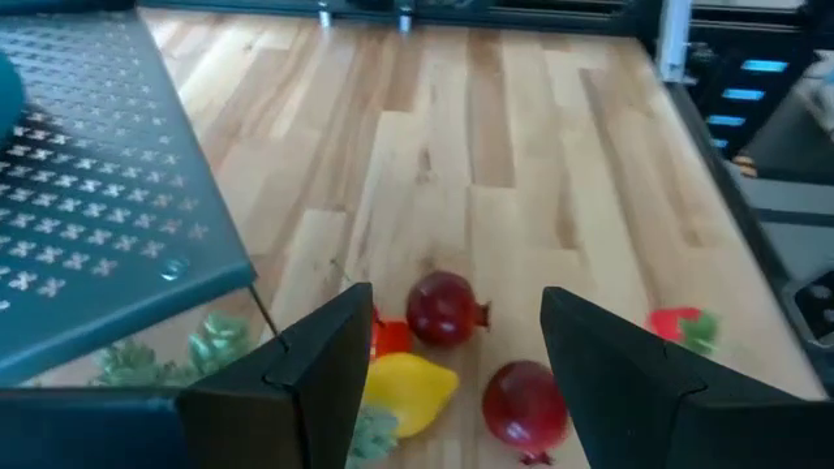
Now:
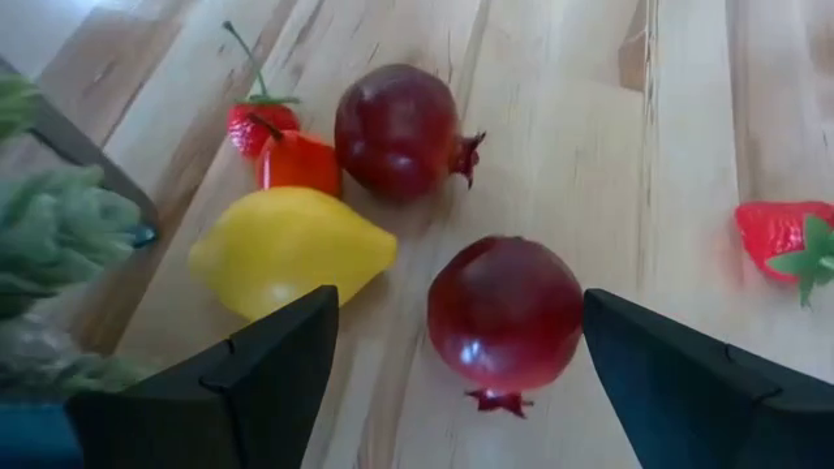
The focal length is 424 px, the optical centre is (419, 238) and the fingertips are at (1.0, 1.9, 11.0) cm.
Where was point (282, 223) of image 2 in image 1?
[394, 378]
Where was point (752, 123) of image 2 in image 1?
[647, 257]
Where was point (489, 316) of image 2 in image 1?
[519, 407]
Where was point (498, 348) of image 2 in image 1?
[528, 425]
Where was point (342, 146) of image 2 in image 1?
[411, 321]
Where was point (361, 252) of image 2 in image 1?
[439, 385]
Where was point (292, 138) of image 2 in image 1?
[387, 324]
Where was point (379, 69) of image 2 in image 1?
[426, 274]
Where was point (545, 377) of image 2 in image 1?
[557, 437]
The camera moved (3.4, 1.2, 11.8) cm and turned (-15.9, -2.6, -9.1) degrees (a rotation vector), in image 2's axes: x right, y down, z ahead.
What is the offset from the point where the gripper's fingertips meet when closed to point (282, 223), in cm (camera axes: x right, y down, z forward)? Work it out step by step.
Match in image 1: (394, 378)
Lens distortion: small
With the camera's turn undone = (394, 378) rotated by (15.9, 2.6, 9.1) degrees = (402, 252)
Shift in x = 402 - 282 = 120 px
Pixels from centre = 402 - 419 = -17 px
Depth = (focal length * move right - pixels from centre * move ahead) / shift = (424 * 3.4 - (-17) * 11.8) / 120 = (1441.6 - (-200.6)) / 120 = 1642.2 / 120 = 13.7 cm
Right of the camera = (x - centre x) * depth / focal length = (282 - 419) * 13.7 / 424 = -4.4 cm
Down from the camera = (y - centre y) * depth / focal length = (223 - 238) * 13.7 / 424 = -0.5 cm
From the fingertips = (right, down, depth) - fingertips = (-4.4, -0.5, 13.7) - (1.0, 1.9, 11.0) = (-5.4, -2.4, 2.7) cm
Would the fingertips close on that exact spot? no
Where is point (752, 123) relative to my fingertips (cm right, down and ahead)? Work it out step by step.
Match in image 1: (647, 257)
Lens distortion: small
With the camera's turn undone = (647, 257) rotated by (15.9, 2.6, 9.1) degrees = (679, 177)
Shift in x = 679 - 752 = -73 px
Pixels from centre = 679 - 419 = 260 px
Depth = (focal length * move right - pixels from centre * move ahead) / shift = (424 * 3.4 - 260 * 11.8) / (-73) = (1441.6 - 3068) / (-73) = -1626.4 / (-73) = 22.3 cm
Right of the camera ≈ 17.8 cm
Down from the camera ≈ -6.2 cm
From the fingertips = (right, down, depth) - fingertips = (17.8, -6.2, 22.3) - (1.0, 1.9, 11.0) = (16.8, -8.1, 11.3) cm
Would the fingertips close on that exact spot? no
